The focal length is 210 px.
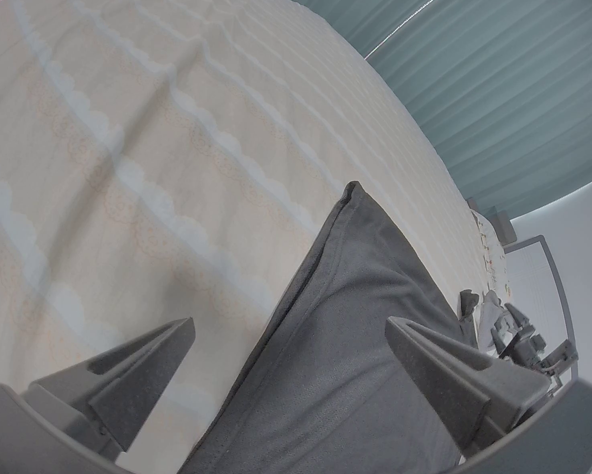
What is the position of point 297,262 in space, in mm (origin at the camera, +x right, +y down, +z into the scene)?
(2, 20, 165)

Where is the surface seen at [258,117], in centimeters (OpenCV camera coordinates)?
(-3.7, -12.1, 19.0)

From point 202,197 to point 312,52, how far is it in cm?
48.7

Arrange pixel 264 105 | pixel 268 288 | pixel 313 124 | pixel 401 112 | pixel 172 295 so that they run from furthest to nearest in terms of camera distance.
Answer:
pixel 401 112
pixel 313 124
pixel 264 105
pixel 268 288
pixel 172 295

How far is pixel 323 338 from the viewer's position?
0.496 feet

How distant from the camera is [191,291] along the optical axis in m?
0.112

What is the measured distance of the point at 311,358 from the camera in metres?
0.140

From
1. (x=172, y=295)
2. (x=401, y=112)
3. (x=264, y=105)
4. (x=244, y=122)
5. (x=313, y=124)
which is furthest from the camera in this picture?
(x=401, y=112)

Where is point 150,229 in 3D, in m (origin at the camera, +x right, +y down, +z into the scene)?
(-0.084, -0.003, 0.105)

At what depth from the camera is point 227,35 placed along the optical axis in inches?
8.20

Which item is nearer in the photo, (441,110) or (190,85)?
(190,85)

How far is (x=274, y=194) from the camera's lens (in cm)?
17.2

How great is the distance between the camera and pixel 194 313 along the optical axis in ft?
0.357

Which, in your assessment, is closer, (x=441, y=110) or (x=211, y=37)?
(x=211, y=37)

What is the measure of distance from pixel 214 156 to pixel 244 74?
0.465ft

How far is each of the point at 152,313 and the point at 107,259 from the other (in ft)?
0.123

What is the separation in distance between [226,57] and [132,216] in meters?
0.224

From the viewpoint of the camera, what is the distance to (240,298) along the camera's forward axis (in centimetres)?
12.9

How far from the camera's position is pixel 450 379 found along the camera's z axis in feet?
0.161

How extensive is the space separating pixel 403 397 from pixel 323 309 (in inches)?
6.54

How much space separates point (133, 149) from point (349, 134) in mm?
302

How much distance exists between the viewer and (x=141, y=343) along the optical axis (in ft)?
0.203

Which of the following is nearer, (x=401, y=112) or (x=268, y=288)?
(x=268, y=288)
